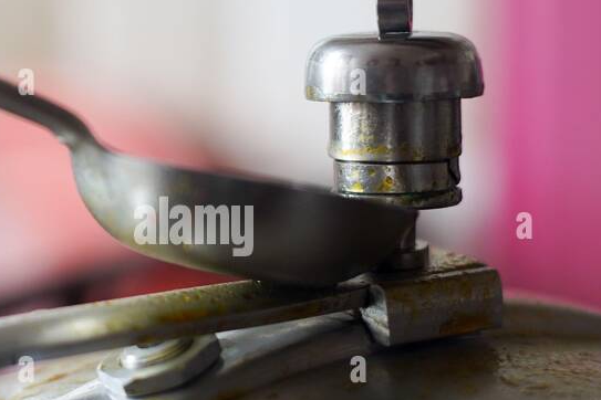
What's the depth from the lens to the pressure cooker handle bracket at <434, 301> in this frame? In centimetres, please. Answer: 38.0 cm
